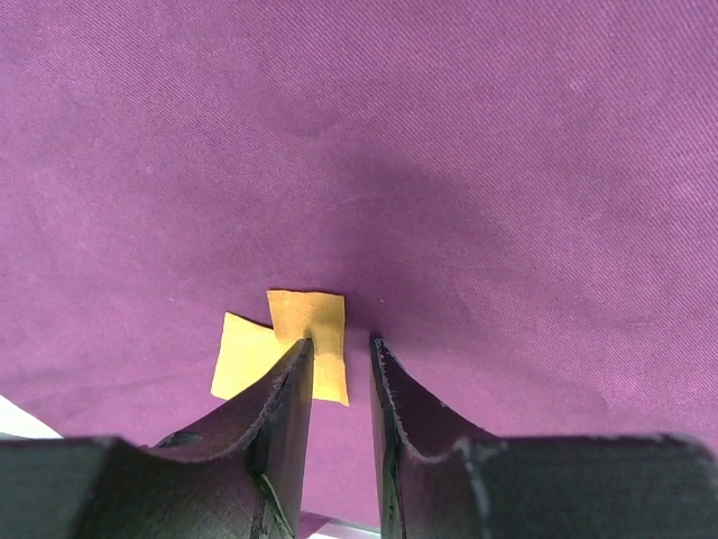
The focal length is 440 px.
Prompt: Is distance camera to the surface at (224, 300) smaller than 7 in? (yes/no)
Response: Yes.

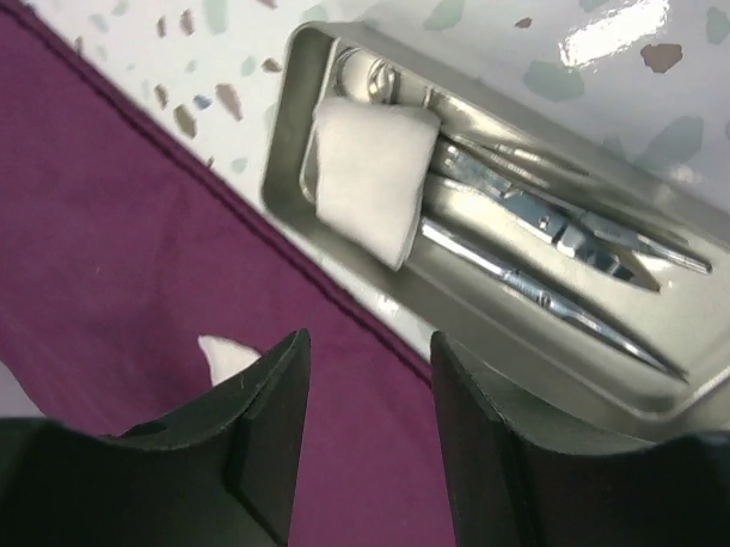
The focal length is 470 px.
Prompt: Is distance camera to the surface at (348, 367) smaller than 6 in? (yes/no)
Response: No.

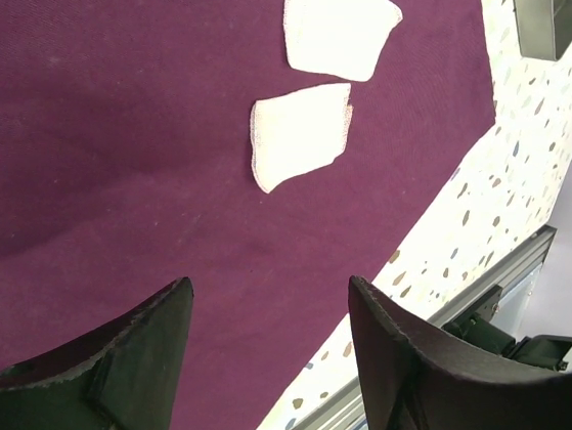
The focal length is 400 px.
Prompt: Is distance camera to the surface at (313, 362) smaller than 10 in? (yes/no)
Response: No.

